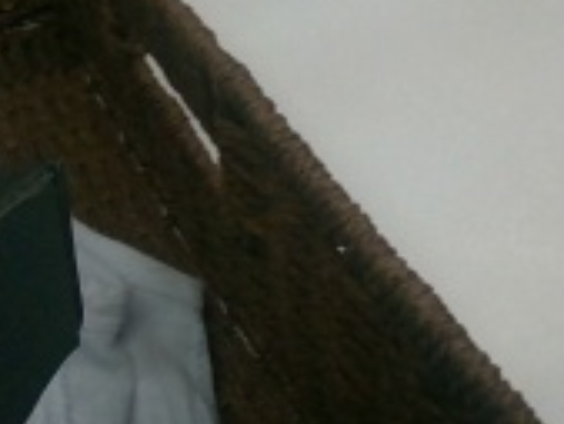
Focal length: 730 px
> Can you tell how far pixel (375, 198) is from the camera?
12.1 in.
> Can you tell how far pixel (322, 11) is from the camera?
16.1 in.
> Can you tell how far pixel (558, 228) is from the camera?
11.4 in.
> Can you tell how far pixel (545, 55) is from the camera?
14.6 in.
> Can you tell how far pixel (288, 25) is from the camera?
15.8 in.
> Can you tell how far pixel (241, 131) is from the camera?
6.7 in.
